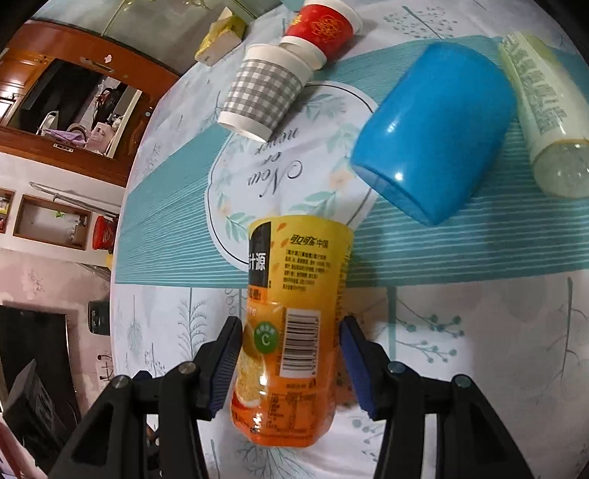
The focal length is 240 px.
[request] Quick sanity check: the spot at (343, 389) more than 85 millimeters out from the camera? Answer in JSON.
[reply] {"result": true}
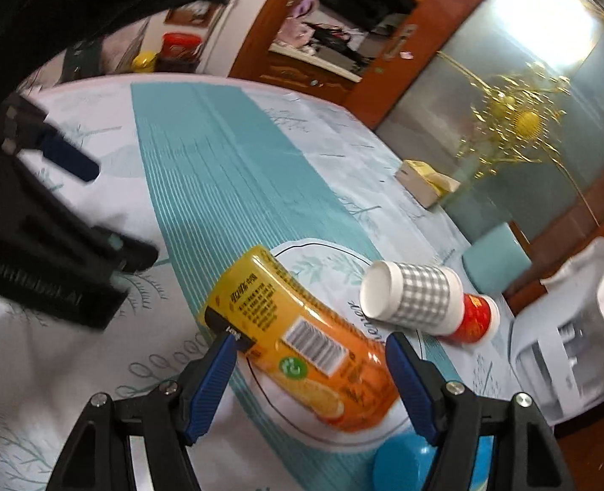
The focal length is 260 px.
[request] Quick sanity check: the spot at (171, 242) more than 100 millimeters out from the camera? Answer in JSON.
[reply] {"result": true}
